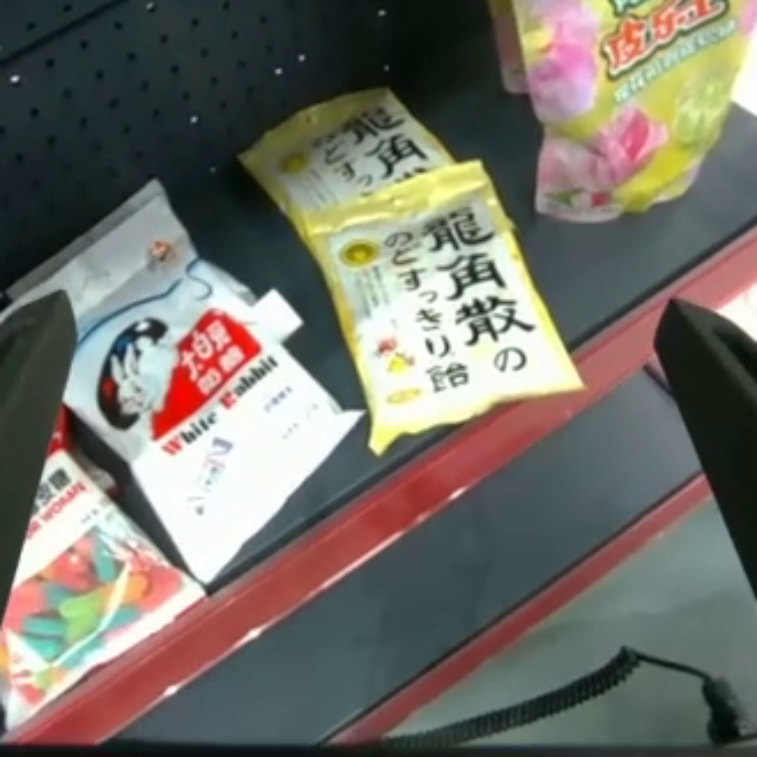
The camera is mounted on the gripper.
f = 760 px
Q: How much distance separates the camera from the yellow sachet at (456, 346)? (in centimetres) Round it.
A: ~47 cm.
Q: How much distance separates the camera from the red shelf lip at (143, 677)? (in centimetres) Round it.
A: ~44 cm.
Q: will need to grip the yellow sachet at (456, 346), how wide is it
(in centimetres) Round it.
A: ~12 cm.
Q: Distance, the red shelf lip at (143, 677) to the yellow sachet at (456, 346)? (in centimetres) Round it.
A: ~27 cm.
